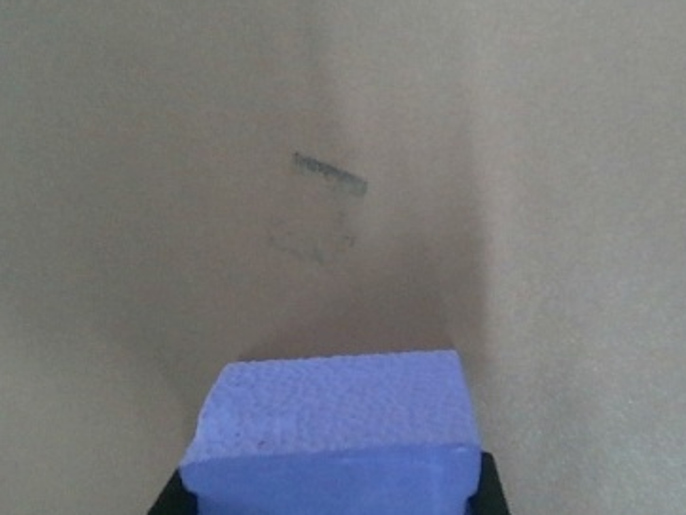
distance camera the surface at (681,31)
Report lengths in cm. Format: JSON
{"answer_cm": 17.0}
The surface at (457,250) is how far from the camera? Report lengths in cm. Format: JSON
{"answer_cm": 18.4}
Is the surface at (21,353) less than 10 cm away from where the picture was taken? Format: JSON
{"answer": false}
